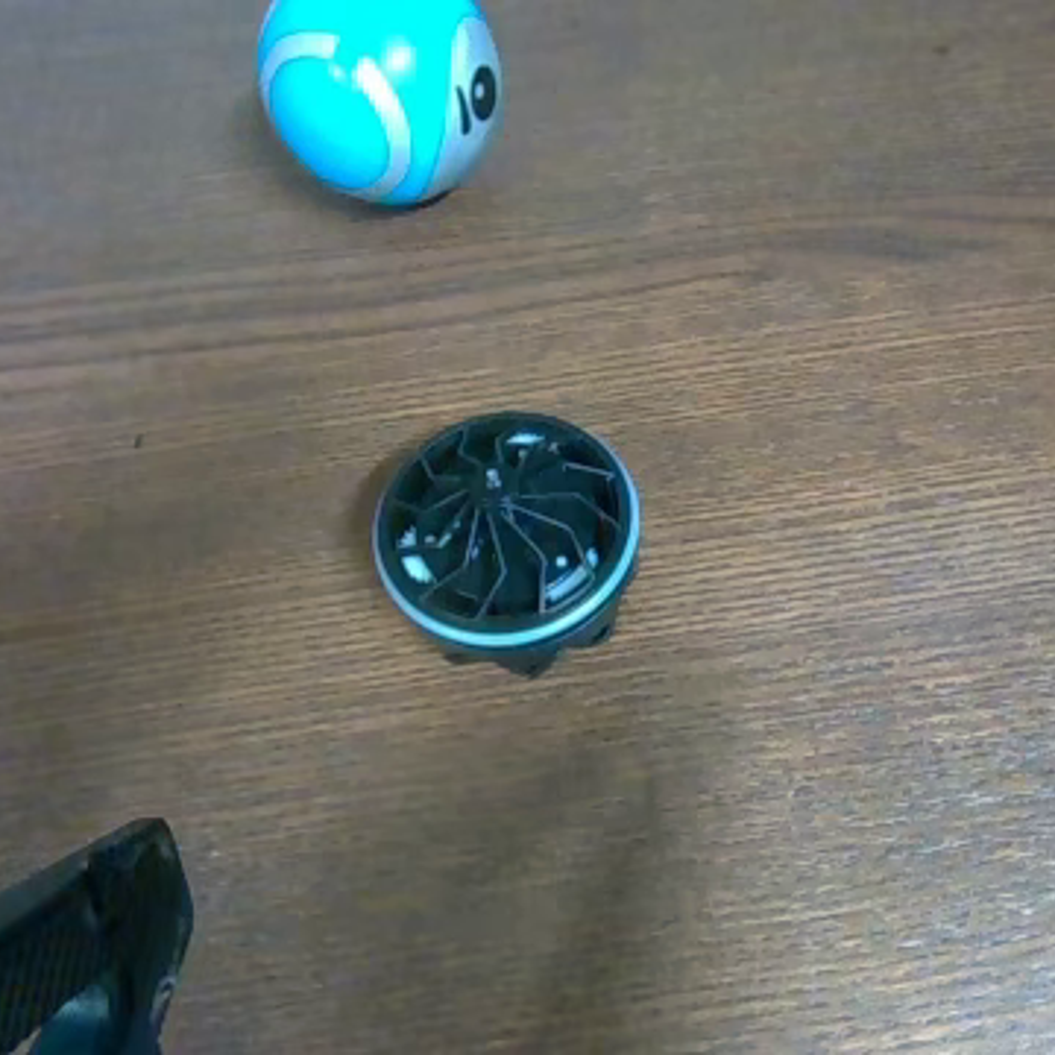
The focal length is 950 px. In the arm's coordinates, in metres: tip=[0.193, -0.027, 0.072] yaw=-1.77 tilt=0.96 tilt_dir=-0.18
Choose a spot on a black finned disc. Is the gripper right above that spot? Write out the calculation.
Black finned disc: pixel (505, 543)
Where the gripper would land: (652, 964)
Offset right in the picture ≈ -0.029 m
Offset up in the picture ≈ 0.072 m
Picture right, in the arm's axes = (cos(yaw), sin(yaw)) = (cos(-1.77), sin(-1.77)) = (-0.198, -0.980)
Picture up, in the arm's axes = (-sin(yaw), cos(yaw)) = (0.980, -0.198)
Move = offset right × picture right + offset up × picture up = -0.029 × (-0.198, -0.980) + 0.072 × (0.980, -0.198) = (0.076, 0.014) m
Target = tip + move = (0.193, -0.027) + (0.076, 0.014) = (0.269, -0.013) m
Distance to move = √(0.076² + 0.014²) = 0.077 m
Lined up (within 0.02 m)? 0.077 ≥ 0.02, so no
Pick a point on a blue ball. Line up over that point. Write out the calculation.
Blue ball: pixel (379, 68)
Where the gripper would land: (652, 964)
Offset right in the picture ≈ -0.063 m
Offset up in the picture ≈ 0.183 m
Picture right, in the arm's axes = (cos(yaw), sin(yaw)) = (cos(-1.77), sin(-1.77)) = (-0.198, -0.980)
Picture up, in the arm's axes = (-sin(yaw), cos(yaw)) = (0.980, -0.198)
Move = offset right × picture right + offset up × picture up = -0.063 × (-0.198, -0.980) + 0.183 × (0.980, -0.198) = (0.192, 0.026) m
Target = tip + move = (0.193, -0.027) + (0.192, 0.026) = (0.385, -0.001) m
Distance to move = √(0.192² + 0.026²) = 0.194 m
Lined up before the move (within 0.02 m)? 0.194 ≥ 0.02, so no
